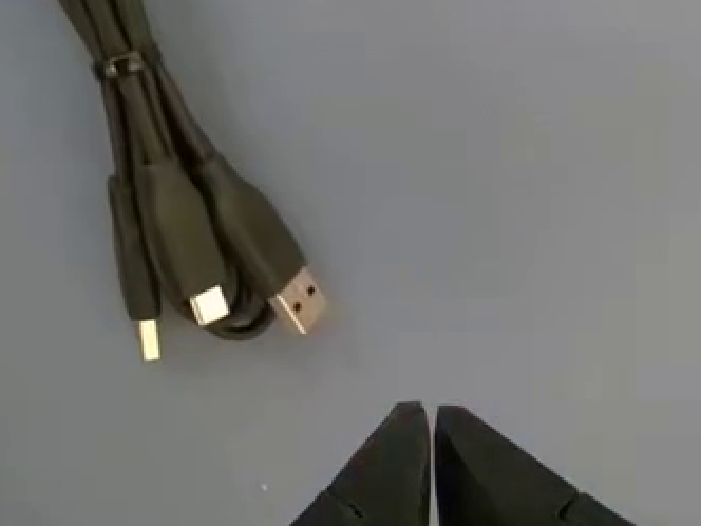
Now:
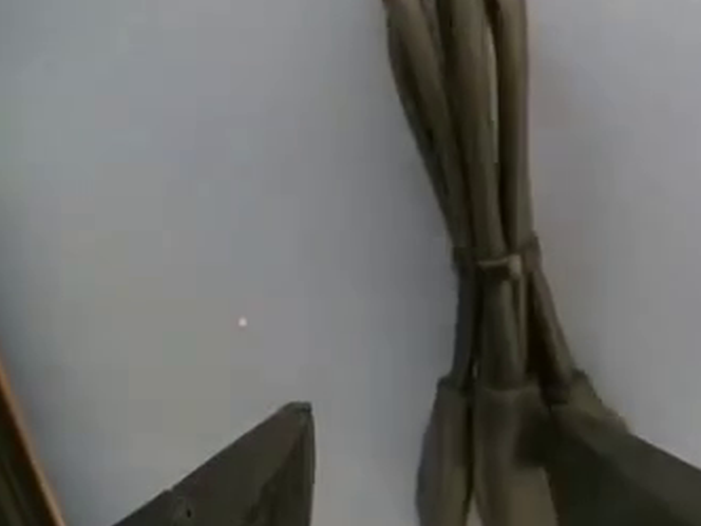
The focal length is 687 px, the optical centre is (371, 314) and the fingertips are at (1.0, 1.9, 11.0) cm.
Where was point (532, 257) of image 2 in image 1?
[154, 57]
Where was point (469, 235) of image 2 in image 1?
[99, 45]
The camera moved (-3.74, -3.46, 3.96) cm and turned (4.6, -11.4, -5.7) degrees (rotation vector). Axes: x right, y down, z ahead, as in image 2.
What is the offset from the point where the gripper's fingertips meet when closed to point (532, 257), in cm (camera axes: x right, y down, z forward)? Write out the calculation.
Match in image 1: (154, 57)
Lens distortion: small
Without the rotation = (154, 57) rotated by (-4.6, 11.4, 5.7) degrees = (323, 114)
Parallax in x = 323 − 532 = -209 px
Pixels from centre = 323 − 371 = -48 px
Depth = (focal length × move right − pixels from centre × move ahead) / parallax = (687 × (-3.74) − (-48) × 3.96) / (-209) = (-2569.38 − (-190.08)) / (-209) = -2379.3 / (-209) = 11.4 cm
Right of the camera = (x − centre x) × depth / focal length = (532 − 371) × 11.4 / 687 = 2.7 cm
Down from the camera = (y − centre y) × depth / focal length = (257 − 314) × 11.4 / 687 = -0.9 cm
From the fingertips = (right, down, depth) − fingertips = (2.7, -0.9, 11.4) − (1.0, 1.9, 11.0) = (1.7, -2.8, 0.4) cm
Between the fingers? no
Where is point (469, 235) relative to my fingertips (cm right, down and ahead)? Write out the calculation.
Match in image 1: (99, 45)
Lens distortion: small
Without the rotation = (99, 45) rotated by (-4.6, 11.4, 5.7) degrees = (275, 102)
Parallax in x = 275 − 469 = -194 px
Pixels from centre = 275 − 371 = -96 px
Depth = (focal length × move right − pixels from centre × move ahead) / parallax = (687 × (-3.74) − (-96) × 3.96) / (-194) = (-2569.38 − (-380.16)) / (-194) = -2189.22 / (-194) = 11.3 cm
Right of the camera = (x − centre x) × depth / focal length = (469 − 371) × 11.3 / 687 = 1.6 cm
Down from the camera = (y − centre y) × depth / focal length = (235 − 314) × 11.3 / 687 = -1.3 cm
From the fingertips = (right, down, depth) − fingertips = (1.6, -1.3, 11.3) − (1.0, 1.9, 11.0) = (0.6, -3.2, 0.3) cm
Between the fingers? no
